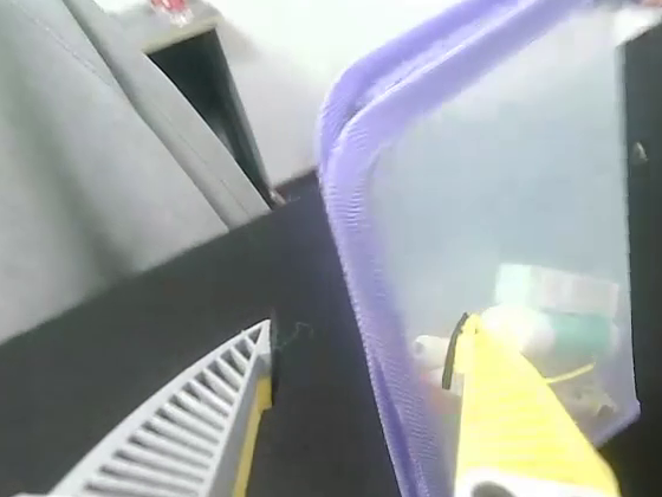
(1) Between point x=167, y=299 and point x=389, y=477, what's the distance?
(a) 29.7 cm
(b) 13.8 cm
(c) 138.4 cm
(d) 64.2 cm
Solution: a
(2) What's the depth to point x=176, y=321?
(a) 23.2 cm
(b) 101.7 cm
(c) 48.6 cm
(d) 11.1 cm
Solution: c
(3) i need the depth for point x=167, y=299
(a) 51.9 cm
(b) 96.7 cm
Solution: a
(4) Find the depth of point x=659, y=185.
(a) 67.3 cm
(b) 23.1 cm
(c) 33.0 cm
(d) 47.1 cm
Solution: d
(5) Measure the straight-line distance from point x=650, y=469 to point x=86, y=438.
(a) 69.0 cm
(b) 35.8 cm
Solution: b
